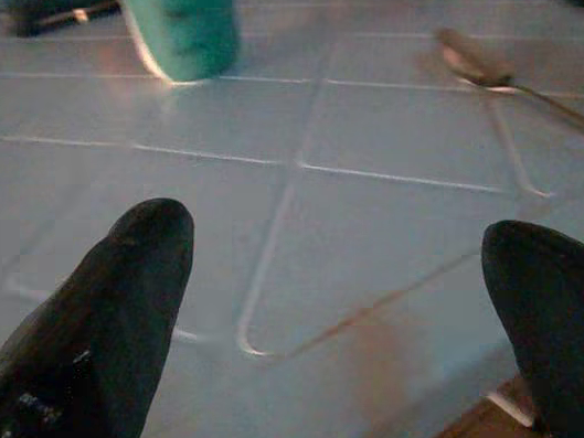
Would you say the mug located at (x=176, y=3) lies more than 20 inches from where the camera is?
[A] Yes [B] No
[B]
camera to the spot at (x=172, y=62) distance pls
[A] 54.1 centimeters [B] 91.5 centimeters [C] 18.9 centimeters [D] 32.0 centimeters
[D]
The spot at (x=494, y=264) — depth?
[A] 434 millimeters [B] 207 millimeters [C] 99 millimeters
[C]
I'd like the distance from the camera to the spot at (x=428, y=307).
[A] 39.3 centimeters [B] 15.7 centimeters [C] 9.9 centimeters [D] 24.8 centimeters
[B]
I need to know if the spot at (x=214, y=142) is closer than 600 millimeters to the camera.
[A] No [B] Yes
[B]
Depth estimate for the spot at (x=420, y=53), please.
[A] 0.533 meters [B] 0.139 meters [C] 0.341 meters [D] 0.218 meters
[C]
